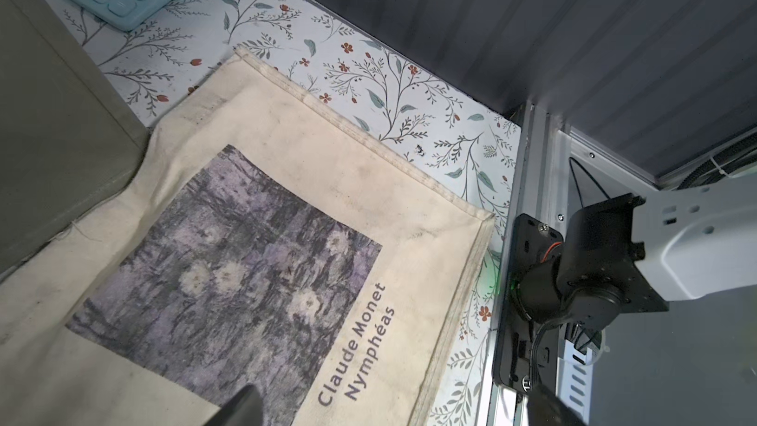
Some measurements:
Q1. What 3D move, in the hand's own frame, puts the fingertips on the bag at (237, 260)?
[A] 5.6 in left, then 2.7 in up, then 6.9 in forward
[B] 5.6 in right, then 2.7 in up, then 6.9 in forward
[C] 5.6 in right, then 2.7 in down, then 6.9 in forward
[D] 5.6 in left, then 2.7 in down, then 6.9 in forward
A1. D

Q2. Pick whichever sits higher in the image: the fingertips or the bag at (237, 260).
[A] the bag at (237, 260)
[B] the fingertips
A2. A

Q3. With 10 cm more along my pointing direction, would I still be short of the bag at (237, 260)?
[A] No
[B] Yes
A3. B

